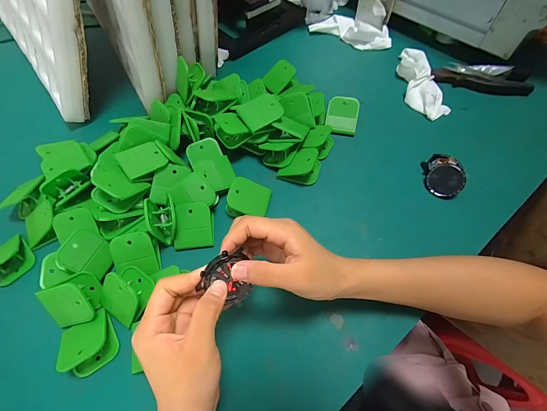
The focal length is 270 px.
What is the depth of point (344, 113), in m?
0.399
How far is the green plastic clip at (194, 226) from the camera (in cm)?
33.6
